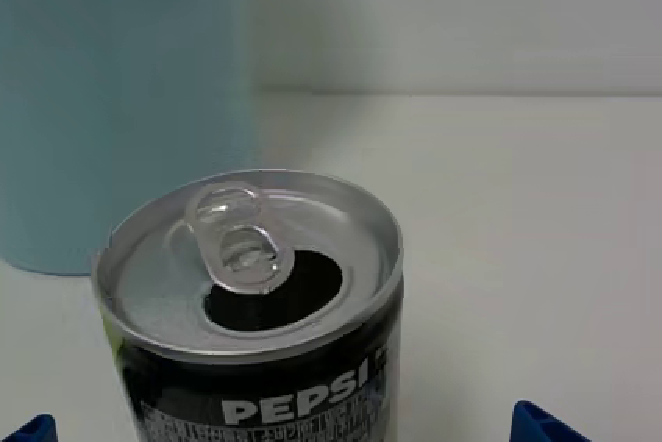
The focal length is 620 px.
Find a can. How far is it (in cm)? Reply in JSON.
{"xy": [256, 358], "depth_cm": 8.9}
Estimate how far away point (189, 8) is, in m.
0.233
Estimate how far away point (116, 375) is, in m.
0.225
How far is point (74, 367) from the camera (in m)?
0.230
